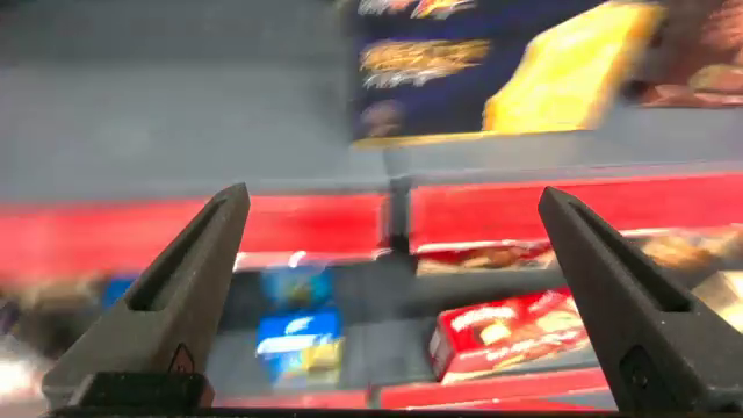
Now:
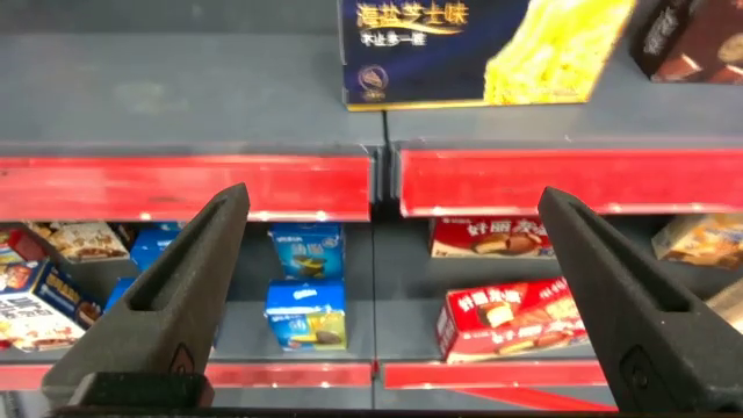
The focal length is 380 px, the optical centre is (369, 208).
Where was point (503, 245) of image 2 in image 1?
[487, 259]
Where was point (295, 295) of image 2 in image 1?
[287, 328]
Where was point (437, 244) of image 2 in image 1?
[422, 262]
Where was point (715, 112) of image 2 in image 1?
[697, 137]
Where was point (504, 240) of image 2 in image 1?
[488, 255]
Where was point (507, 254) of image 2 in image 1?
[493, 268]
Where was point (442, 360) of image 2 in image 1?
[437, 381]
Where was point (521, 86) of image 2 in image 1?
[520, 118]
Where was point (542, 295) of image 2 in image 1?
[532, 309]
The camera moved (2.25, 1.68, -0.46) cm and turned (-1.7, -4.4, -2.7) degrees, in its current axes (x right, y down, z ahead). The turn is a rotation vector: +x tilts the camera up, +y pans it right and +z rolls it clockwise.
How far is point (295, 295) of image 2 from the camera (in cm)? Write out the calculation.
Same point in image 1: (287, 328)
Lens distortion: small
Corrected for the turn = (287, 328) rotated by (1.7, 4.4, 2.7) degrees = (313, 311)
Parallax in x = 313 − 295 = 18 px
Pixels from centre = 313 − 369 = -56 px
Depth = (focal length × move right − pixels from centre × move ahead) / parallax = (380 × 2.25 − (-56) × (-0.46)) / 18 = (855 − 25.76) / 18 = 829.24 / 18 = 46.1 cm
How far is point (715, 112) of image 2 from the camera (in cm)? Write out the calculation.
Same point in image 1: (697, 137)
Lens distortion: small
Corrected for the turn = (697, 137) rotated by (1.7, 4.4, 2.7) degrees = (757, 137)
Parallax in x = 757 − 715 = 42 px
Pixels from centre = 757 − 369 = 388 px
Depth = (focal length × move right − pixels from centre × move ahead) / parallax = (380 × 2.25 − 388 × (-0.46)) / 42 = (855 − (-178.48)) / 42 = 1033.48 / 42 = 24.6 cm
